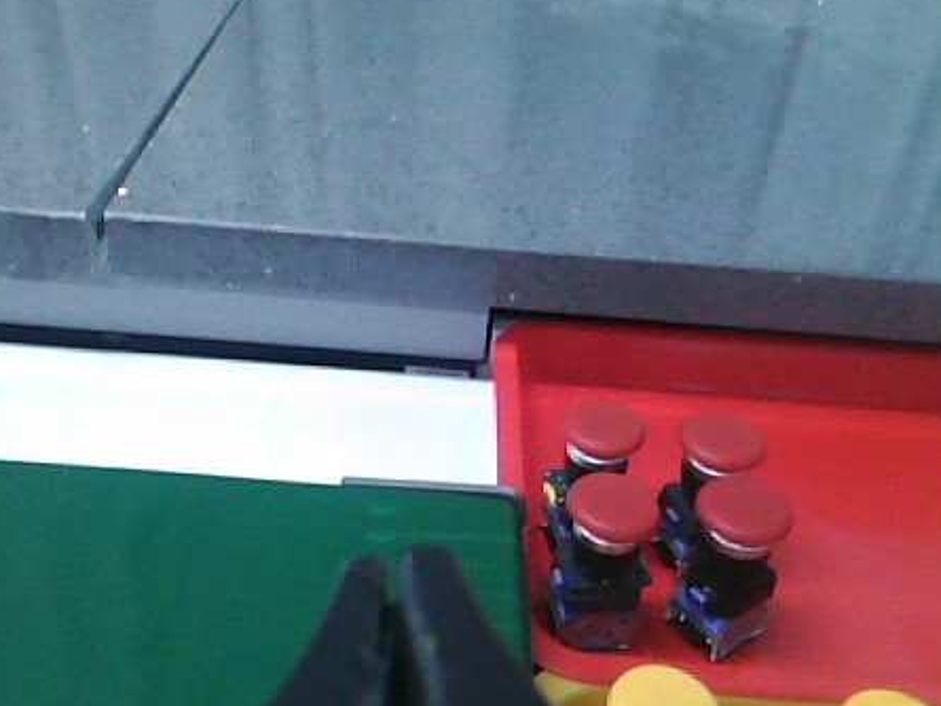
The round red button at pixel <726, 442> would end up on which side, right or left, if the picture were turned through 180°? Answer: left
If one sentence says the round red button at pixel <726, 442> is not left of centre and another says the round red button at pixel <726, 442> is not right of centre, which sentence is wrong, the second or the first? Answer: the second
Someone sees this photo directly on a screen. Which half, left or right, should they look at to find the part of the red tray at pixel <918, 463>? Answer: right
